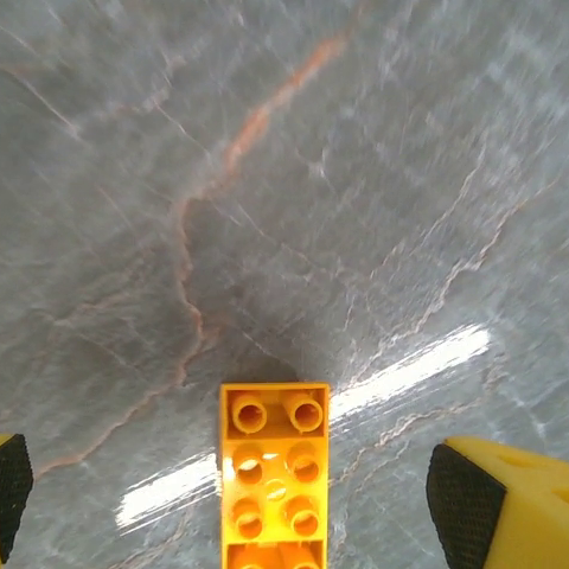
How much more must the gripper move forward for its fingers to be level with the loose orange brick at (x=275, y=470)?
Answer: 2.9 centimeters.
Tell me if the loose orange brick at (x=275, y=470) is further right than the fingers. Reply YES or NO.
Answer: YES
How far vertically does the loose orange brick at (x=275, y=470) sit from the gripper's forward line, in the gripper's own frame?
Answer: The loose orange brick at (x=275, y=470) is 3.5 centimeters down.
